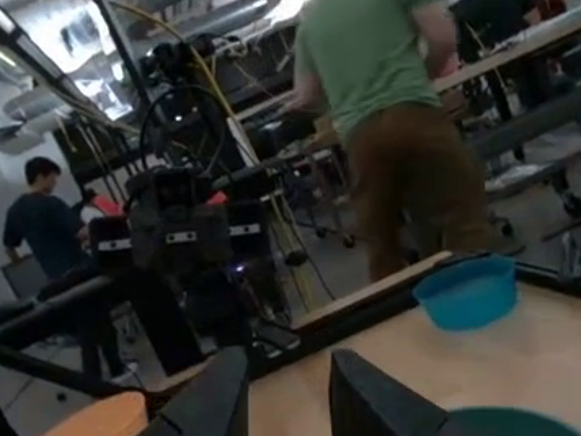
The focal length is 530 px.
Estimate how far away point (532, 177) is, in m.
2.193
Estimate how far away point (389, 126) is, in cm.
155.2
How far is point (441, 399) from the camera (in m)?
0.499
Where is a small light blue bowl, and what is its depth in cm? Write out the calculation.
Pixel: (467, 294)
Opposite edges: (426, 309), (514, 280)
Apparent size = √((514 - 426)² + (309 - 280)²) = 93 px
Real size ≈ 10.1 cm
Depth = focal length × real size / apparent size = 530 × 10.1 / 93 = 57.6 cm
